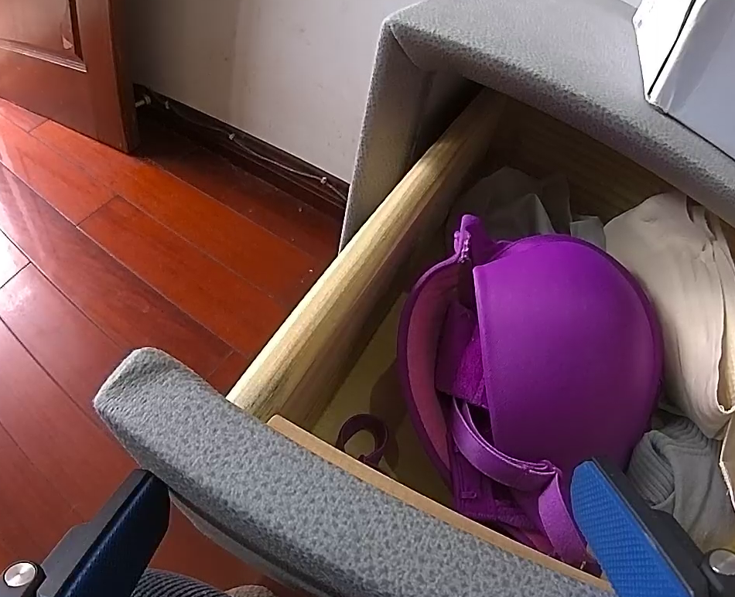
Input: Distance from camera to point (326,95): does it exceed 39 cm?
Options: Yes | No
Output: Yes
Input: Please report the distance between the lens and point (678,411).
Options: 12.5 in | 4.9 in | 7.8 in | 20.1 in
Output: 7.8 in
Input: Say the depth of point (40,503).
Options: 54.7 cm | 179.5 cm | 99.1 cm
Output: 54.7 cm
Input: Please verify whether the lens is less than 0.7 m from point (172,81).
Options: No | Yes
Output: No
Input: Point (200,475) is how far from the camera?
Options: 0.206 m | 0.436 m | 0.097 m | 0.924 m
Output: 0.097 m
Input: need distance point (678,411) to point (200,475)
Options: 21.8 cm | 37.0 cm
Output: 21.8 cm
